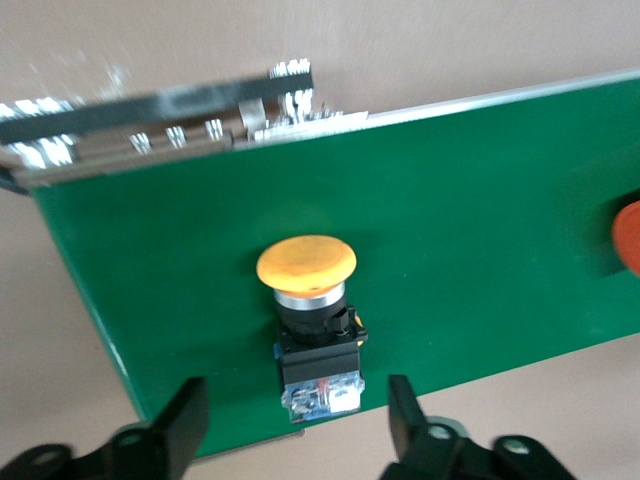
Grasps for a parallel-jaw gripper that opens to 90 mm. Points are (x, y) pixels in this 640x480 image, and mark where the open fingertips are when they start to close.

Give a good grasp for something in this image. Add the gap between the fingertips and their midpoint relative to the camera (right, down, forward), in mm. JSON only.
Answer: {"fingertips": [[250, 337], [381, 310]], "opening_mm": 61, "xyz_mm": [-3, 36, 177]}

